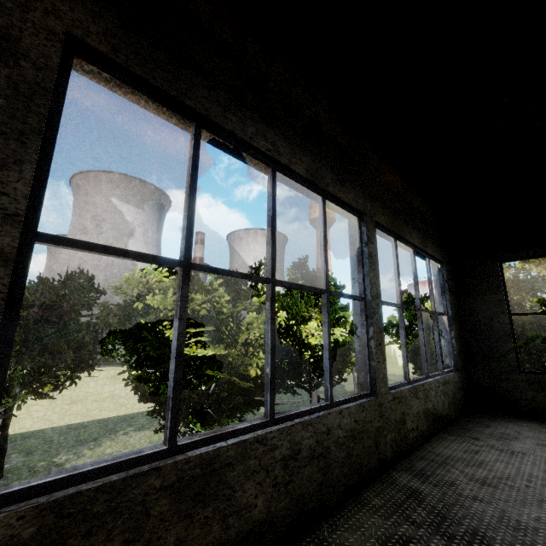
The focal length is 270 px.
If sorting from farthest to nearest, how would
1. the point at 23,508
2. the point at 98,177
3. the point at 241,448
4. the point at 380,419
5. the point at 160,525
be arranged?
the point at 98,177
the point at 380,419
the point at 241,448
the point at 160,525
the point at 23,508

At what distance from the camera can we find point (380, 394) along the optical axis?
3695 mm

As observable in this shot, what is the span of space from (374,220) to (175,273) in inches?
295

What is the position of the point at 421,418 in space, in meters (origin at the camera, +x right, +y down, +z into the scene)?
(2.47, 2.41, 4.52)

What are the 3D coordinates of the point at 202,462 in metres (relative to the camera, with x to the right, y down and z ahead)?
(-0.48, 1.31, 1.88)

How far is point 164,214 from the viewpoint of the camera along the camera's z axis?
7756cm

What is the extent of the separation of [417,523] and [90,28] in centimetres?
479

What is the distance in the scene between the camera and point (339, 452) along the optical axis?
2.92 meters

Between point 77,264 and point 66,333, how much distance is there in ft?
191

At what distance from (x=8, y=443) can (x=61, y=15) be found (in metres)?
22.7

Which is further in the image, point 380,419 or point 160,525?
point 380,419

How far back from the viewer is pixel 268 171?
3.02 m

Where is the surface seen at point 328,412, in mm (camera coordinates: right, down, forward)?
(585, 1482, 2900)

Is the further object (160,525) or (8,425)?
(8,425)

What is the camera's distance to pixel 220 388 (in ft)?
29.0

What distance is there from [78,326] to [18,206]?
53.9ft

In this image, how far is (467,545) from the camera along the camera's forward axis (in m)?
2.30

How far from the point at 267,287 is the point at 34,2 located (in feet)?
8.09

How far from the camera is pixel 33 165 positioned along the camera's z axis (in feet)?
4.88

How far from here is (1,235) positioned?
1.36 metres

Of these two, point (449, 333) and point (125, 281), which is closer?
point (449, 333)

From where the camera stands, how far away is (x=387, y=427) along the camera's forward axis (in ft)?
12.1

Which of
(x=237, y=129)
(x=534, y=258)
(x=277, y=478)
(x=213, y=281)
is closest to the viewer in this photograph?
(x=277, y=478)
